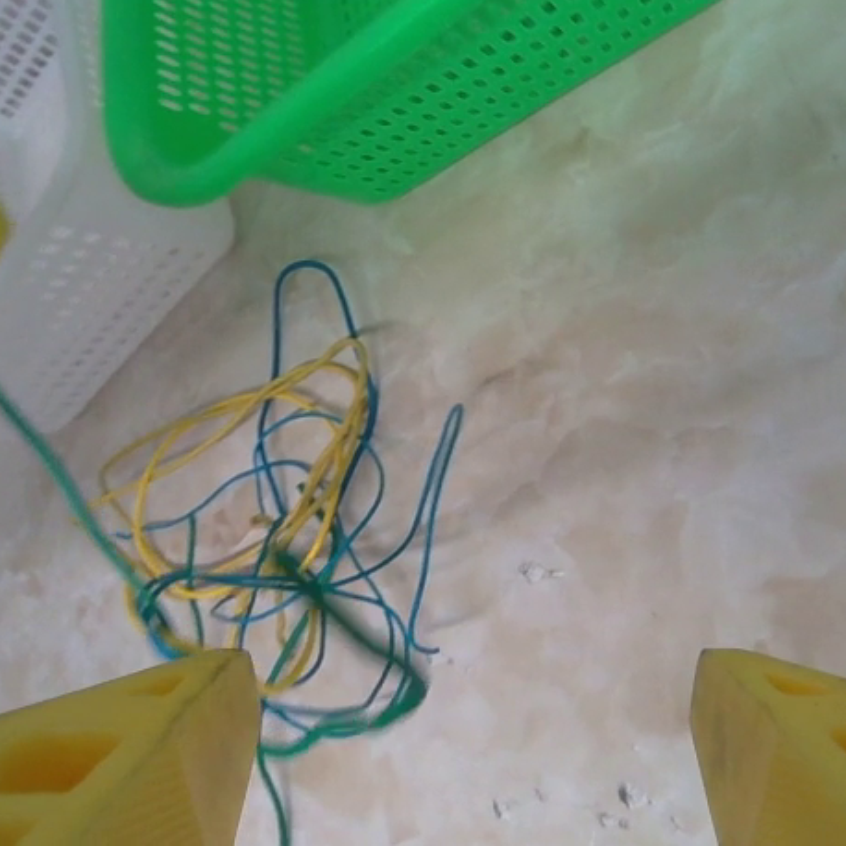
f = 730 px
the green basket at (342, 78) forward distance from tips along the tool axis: 14.5 cm
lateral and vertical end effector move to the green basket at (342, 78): 3.5 cm left, 6.8 cm up
